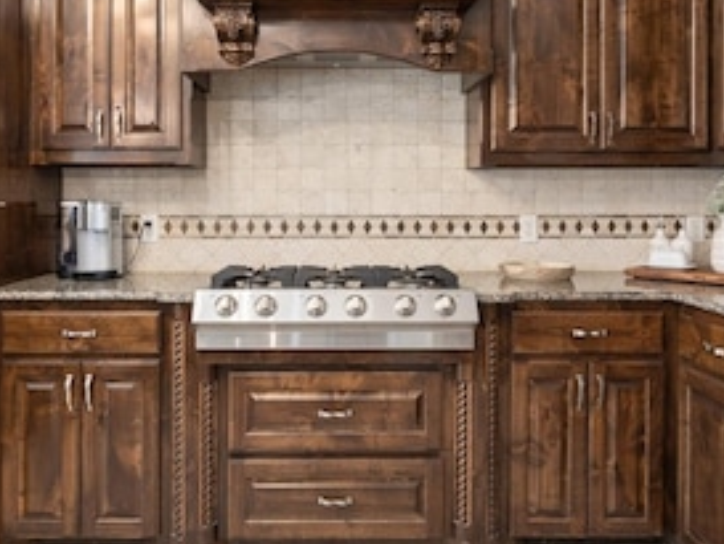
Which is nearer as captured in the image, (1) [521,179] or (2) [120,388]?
(2) [120,388]

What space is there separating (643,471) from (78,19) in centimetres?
251

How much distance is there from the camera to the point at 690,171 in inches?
144

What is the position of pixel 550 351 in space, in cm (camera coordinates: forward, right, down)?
(297, 62, 26)

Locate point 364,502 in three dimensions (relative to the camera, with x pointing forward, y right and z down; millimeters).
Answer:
(2941, 4, 751)

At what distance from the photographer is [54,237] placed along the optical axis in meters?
3.43

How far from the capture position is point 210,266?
3.55 meters

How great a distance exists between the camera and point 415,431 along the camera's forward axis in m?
2.93

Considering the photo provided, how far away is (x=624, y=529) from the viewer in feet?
9.92

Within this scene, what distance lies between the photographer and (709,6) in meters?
3.23

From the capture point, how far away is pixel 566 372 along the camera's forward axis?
117 inches

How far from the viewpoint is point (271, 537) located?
2.93 meters

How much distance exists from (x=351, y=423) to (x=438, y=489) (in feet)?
1.18

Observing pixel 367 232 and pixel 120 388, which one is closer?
pixel 120 388

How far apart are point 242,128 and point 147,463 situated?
1.37 meters

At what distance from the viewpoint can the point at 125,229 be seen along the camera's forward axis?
3.51 m

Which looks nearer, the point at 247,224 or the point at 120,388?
the point at 120,388

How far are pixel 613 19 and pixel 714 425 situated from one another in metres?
1.48

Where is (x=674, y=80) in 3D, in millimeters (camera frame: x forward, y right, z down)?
(3269, 1145, -706)

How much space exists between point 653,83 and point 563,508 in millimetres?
1548

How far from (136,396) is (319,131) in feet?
4.27
